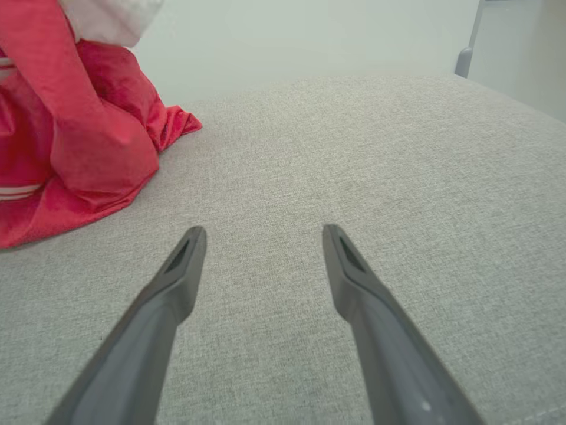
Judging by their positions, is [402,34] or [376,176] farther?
[402,34]

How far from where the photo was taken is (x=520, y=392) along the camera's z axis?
0.138 m

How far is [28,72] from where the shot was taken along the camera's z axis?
15.5cm

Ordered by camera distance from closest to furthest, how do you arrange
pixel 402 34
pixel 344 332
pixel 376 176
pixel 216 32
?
pixel 344 332
pixel 376 176
pixel 216 32
pixel 402 34

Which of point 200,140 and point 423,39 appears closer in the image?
point 200,140

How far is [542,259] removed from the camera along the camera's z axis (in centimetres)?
18.5

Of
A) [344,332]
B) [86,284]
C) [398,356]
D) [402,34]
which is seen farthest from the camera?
[402,34]

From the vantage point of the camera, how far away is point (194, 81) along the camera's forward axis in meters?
0.720

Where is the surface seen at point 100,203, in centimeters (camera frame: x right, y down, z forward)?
(-14.8, -0.7, 22.1)

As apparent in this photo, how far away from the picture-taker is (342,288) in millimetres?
86

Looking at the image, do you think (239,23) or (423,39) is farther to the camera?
(423,39)

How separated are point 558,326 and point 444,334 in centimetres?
6.1

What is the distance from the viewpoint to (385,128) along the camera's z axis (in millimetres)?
295

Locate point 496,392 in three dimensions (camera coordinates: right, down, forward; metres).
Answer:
(0.098, 0.083, 0.139)

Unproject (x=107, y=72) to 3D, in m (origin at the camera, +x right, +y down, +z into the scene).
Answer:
(-0.141, -0.113, 0.217)

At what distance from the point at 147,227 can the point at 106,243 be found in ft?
0.106

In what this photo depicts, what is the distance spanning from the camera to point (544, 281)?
176 mm

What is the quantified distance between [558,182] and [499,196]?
0.170ft

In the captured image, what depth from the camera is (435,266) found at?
184 mm

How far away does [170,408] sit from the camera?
135 millimetres

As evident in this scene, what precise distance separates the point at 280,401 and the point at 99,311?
12.1 centimetres

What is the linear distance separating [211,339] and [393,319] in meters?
0.117

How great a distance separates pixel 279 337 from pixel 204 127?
0.252m
